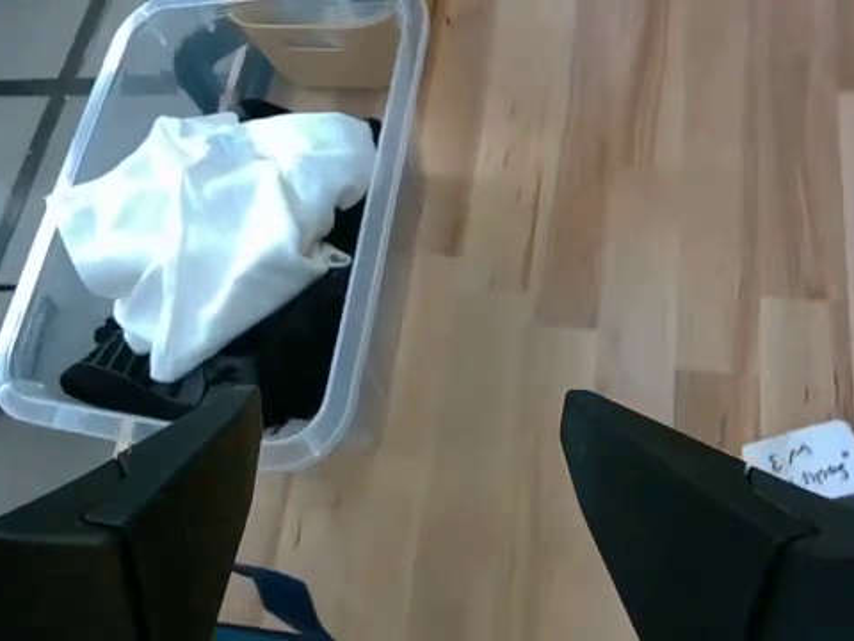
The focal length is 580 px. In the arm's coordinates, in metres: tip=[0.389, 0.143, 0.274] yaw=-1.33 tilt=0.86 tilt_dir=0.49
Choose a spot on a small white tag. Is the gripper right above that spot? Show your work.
Small white tag: at (808, 465)
Going straight down, the gripper lands at: (505, 556)
Error right in the picture ~ 0.160 m
Error up in the picture ~ 0.039 m
Picture right, in the arm's axes = (cos(yaw), sin(yaw)) = (cos(-1.33), sin(-1.33)) = (0.238, -0.971)
Picture up, in the arm's axes = (-sin(yaw), cos(yaw)) = (0.971, 0.238)
Move = error right * picture right + error up * picture up = 0.160 * (0.238, -0.971) + 0.039 * (0.971, 0.238) = (0.076, -0.146) m
Goal = tip + move = (0.389, 0.143) + (0.076, -0.146) = (0.465, -0.003) m
Length of the move = sqrt(0.076**2 + (-0.146)**2) = 0.165 m
Lined up (within 0.02 m)? 0.165 >= 0.02, so no
